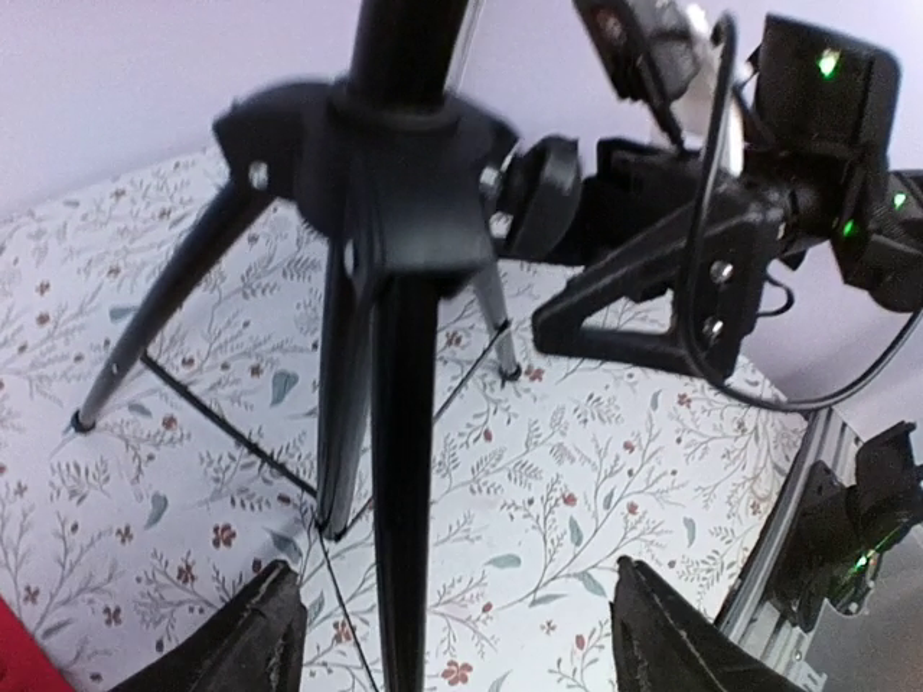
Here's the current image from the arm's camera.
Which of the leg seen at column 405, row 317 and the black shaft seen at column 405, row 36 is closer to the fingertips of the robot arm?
closer: the leg
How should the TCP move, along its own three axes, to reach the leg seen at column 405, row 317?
left 0.9 cm / up 5.5 cm / forward 1.4 cm
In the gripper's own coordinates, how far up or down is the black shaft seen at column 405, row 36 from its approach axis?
up 10.2 cm
